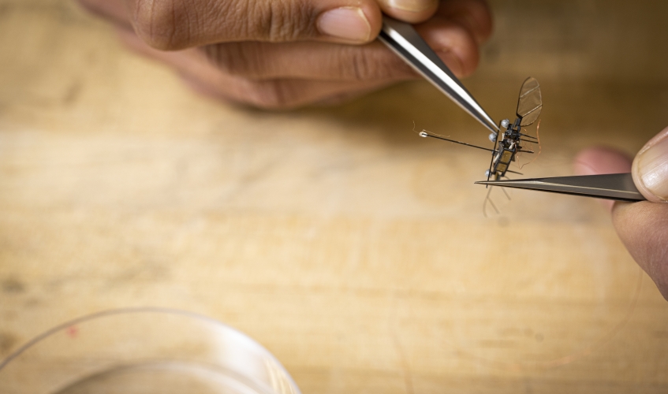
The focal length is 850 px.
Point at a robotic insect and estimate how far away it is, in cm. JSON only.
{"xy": [509, 133], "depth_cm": 18.7}
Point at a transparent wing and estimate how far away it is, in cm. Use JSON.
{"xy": [529, 102], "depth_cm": 18.9}
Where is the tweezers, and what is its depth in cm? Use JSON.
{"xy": [580, 186], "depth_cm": 17.7}
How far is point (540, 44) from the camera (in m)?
0.274
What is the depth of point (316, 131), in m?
0.257
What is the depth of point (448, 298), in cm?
22.5
